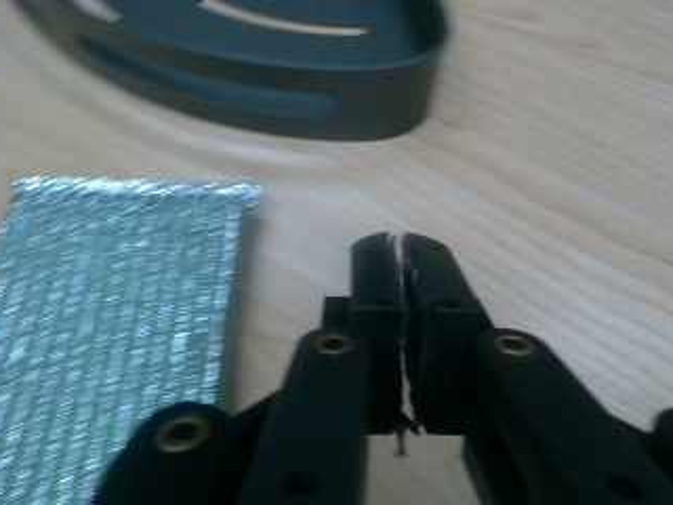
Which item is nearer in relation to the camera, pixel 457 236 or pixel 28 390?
pixel 28 390

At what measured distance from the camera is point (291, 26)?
24.0 cm

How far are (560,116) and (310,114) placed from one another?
4.78 inches

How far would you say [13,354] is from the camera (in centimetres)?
15.8

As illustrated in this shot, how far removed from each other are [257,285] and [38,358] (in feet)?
0.253

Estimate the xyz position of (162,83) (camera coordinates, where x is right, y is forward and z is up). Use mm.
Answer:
(-76, 202, 74)

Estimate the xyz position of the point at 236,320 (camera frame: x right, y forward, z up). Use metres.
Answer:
(-0.036, 0.169, -0.025)

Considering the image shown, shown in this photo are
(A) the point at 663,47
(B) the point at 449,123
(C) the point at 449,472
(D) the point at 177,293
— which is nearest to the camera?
(C) the point at 449,472

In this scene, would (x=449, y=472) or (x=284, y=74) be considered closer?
(x=449, y=472)

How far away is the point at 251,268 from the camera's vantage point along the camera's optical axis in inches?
7.01

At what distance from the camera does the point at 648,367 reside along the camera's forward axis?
6.47 inches

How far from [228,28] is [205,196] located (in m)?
0.104

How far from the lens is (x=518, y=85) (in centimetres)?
22.5

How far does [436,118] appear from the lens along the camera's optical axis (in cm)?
21.4

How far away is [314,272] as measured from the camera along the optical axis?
17.8 centimetres

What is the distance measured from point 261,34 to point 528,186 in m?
0.153

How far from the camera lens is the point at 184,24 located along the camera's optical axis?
9.29 inches
